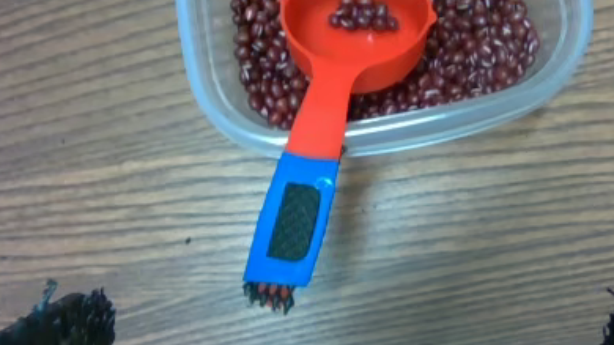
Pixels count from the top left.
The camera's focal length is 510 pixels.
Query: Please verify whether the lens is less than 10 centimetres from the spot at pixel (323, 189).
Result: No.
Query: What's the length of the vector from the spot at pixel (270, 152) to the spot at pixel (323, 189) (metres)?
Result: Roughly 0.034 metres.
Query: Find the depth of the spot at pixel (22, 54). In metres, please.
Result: The spot at pixel (22, 54) sits about 0.297 metres away.
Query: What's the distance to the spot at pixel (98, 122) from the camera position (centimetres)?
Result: Estimated at 28.7 centimetres.
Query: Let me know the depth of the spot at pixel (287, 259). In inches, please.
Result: It's about 6.6 inches away.
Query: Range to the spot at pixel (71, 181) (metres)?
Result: Its depth is about 0.287 metres.
